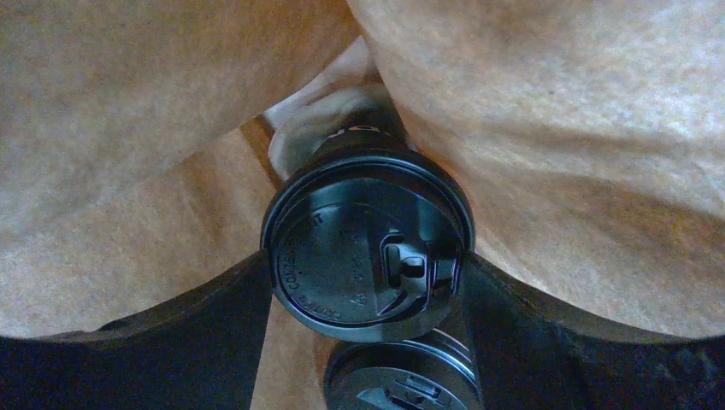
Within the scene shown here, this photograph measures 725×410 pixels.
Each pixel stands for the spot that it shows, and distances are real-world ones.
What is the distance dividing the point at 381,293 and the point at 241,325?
52mm

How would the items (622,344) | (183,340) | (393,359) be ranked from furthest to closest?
(393,359)
(183,340)
(622,344)

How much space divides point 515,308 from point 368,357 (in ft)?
0.276

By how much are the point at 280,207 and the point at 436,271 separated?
58 mm

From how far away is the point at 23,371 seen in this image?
0.131ft

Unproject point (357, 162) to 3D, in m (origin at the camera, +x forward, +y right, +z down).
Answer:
(0.127, -0.003, -0.016)

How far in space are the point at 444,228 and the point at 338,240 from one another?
36 mm

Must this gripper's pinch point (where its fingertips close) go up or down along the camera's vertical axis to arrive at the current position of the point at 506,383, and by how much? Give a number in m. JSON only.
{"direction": "down", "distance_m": 0.019}

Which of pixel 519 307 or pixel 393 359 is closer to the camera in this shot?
pixel 519 307

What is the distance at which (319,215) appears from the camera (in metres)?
0.125

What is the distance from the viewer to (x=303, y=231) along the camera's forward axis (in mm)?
127

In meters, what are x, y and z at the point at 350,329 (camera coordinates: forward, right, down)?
(0.134, -0.006, 0.043)

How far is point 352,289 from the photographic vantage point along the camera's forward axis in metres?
0.130

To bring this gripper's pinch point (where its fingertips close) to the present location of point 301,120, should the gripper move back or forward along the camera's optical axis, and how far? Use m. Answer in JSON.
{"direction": "forward", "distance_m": 0.067}

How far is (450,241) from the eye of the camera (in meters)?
0.124

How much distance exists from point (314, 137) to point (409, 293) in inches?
4.81

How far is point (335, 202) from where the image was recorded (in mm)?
123

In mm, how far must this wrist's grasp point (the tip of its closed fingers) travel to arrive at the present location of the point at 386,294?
24

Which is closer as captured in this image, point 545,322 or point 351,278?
point 545,322

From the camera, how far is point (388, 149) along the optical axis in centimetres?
13.1

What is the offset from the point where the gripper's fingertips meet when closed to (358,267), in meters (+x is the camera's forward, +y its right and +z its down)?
(-0.021, -0.002, 0.002)

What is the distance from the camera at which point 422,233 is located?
4.87 inches

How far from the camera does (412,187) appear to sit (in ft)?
0.401

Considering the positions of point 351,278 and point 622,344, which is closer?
point 622,344

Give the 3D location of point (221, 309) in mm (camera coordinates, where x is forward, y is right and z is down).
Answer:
(85, -33, 23)

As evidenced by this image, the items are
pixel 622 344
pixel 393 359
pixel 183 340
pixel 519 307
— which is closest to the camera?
pixel 622 344

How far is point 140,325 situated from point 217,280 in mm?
27
